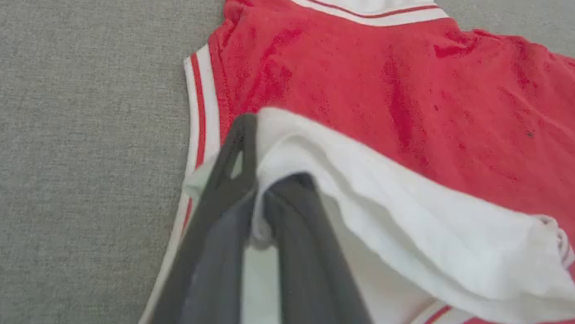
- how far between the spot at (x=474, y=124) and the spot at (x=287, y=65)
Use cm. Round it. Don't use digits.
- twelve centimetres
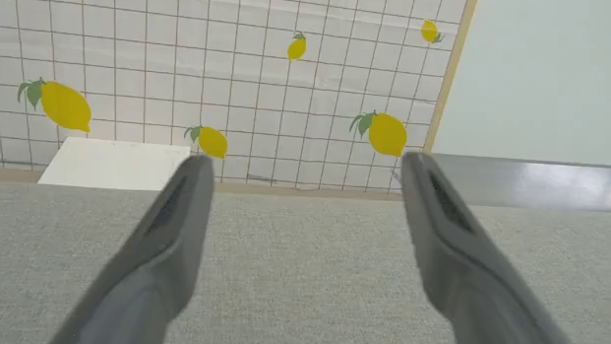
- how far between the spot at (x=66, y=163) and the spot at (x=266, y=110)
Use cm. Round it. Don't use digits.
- thirty-six centimetres
